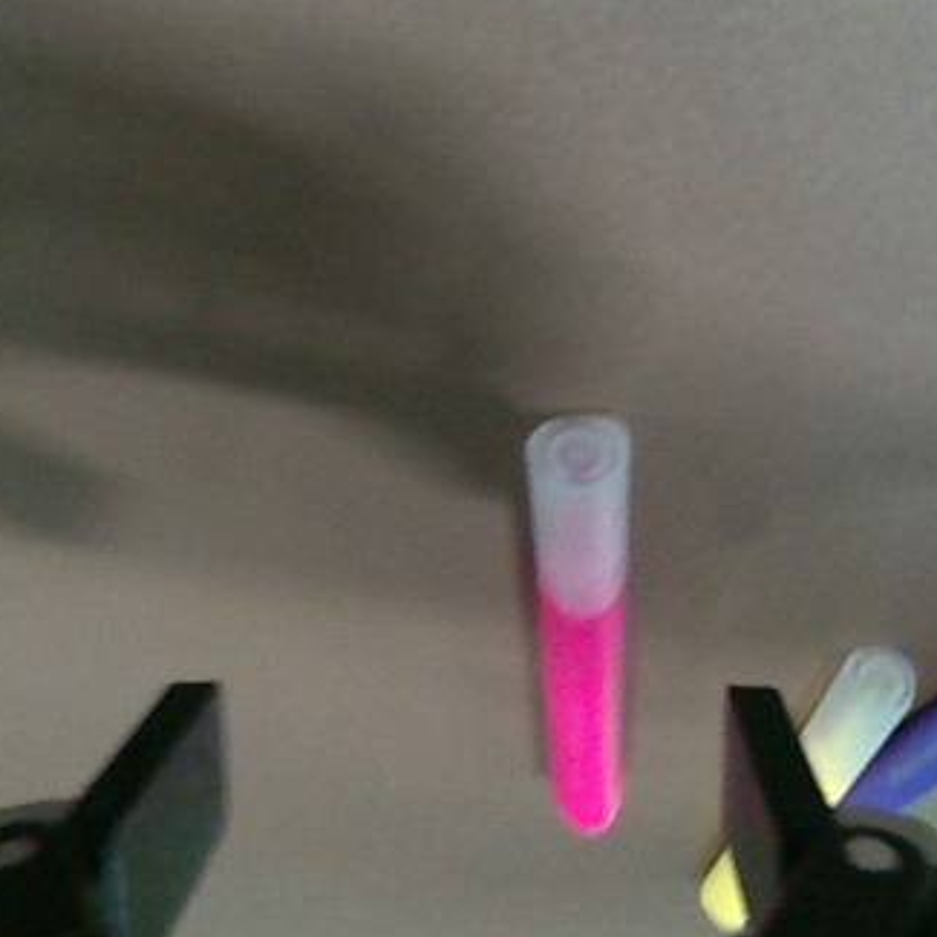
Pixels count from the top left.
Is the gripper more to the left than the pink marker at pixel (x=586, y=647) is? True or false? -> True
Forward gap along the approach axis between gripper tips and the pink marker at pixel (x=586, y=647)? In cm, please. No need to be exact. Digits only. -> 4
